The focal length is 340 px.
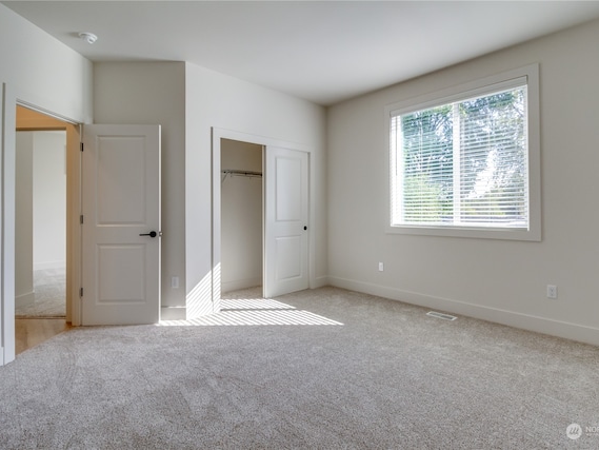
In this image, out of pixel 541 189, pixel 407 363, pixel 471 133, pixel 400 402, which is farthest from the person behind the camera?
pixel 471 133

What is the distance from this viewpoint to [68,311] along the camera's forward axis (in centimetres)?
362

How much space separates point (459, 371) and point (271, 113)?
145 inches

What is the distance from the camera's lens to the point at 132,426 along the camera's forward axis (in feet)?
6.03

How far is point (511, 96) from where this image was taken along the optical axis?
3393mm

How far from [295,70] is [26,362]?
374cm

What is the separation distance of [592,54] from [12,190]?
496cm

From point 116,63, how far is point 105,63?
0.11m

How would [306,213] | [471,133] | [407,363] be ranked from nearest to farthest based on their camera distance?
1. [407,363]
2. [471,133]
3. [306,213]

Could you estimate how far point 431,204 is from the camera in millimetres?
4130

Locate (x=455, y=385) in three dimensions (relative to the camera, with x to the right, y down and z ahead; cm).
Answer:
(103, 106, 222)

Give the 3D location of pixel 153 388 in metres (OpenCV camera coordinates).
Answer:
(-0.95, 1.07, 2.23)

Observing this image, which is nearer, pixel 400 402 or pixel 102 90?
pixel 400 402

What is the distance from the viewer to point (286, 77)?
13.6 feet

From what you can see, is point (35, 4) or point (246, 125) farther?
point (246, 125)

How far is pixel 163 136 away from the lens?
3702 millimetres

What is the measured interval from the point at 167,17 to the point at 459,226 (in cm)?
354

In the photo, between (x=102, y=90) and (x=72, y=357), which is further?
(x=102, y=90)

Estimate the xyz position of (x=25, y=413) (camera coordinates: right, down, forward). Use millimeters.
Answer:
(-1564, 1078, 1972)

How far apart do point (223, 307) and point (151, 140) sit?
2.11 meters

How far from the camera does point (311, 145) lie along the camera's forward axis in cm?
511

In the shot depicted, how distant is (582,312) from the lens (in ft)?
9.69

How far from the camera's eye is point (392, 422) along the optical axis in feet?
6.02
